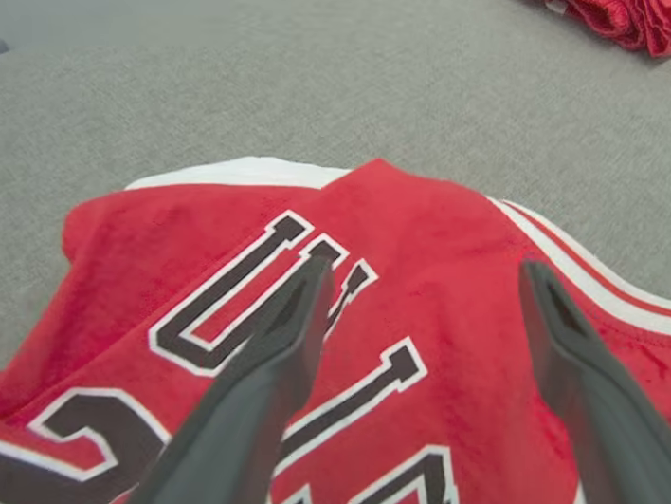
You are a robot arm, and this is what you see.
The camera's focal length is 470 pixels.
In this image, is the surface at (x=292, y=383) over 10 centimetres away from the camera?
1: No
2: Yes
1
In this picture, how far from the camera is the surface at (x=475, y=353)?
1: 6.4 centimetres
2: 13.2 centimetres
2
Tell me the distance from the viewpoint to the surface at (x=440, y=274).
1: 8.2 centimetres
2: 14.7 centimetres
2
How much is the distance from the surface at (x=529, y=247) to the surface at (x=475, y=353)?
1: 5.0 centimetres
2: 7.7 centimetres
1
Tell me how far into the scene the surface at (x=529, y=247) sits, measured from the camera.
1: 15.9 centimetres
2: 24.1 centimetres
1
